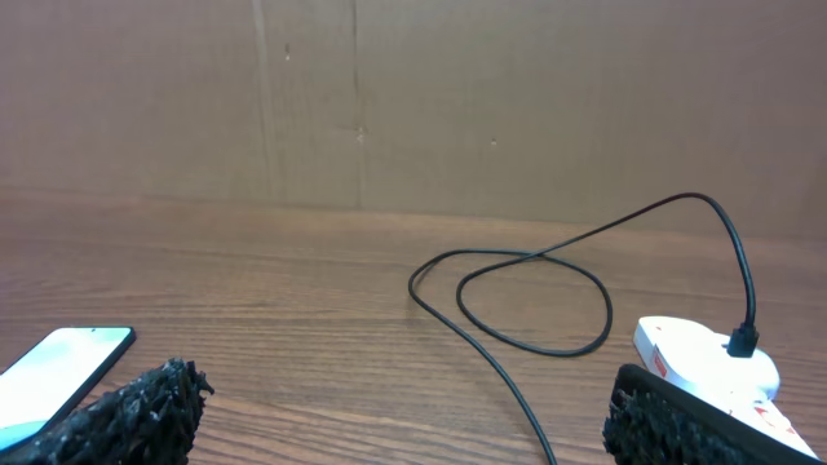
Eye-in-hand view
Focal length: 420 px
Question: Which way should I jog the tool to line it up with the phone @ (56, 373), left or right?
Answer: Left

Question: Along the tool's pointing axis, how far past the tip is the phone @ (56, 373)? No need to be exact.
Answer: About 7 in

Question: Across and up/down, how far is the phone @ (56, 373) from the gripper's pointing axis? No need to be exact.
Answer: 11 in to the left / 7 in down

